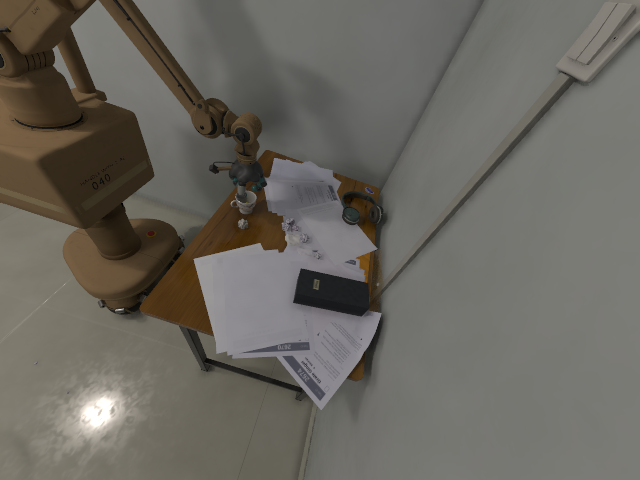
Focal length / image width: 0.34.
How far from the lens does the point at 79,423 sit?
3.213ft

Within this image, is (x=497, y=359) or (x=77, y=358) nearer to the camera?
(x=497, y=359)

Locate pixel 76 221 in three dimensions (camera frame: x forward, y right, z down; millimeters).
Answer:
(797, -802, -61)

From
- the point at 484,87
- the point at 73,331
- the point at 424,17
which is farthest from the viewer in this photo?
the point at 73,331

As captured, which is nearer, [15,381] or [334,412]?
[334,412]

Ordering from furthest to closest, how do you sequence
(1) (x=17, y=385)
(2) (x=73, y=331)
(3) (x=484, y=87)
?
(2) (x=73, y=331) → (1) (x=17, y=385) → (3) (x=484, y=87)

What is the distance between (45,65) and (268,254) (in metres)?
0.790

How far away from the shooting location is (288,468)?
104.1 cm

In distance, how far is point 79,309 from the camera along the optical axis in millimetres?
1233

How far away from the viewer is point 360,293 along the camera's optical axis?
2.386 feet

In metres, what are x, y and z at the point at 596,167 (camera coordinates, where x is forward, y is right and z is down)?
(0.267, 0.305, -0.080)

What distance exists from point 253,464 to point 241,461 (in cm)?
5.2

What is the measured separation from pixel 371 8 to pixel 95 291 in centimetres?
157.4

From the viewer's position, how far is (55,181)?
68.6 centimetres

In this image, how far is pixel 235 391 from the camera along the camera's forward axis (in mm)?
1169

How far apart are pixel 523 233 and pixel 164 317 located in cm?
76.0

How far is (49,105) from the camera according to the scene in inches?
26.45

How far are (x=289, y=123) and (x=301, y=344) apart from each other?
989 millimetres

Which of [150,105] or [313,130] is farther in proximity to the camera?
[150,105]

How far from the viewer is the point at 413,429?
422mm

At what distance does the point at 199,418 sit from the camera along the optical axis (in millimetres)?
1076

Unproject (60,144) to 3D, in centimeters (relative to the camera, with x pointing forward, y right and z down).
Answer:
(67.9, -72.8, -26.8)

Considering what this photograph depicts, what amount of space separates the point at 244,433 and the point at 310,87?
1544 mm
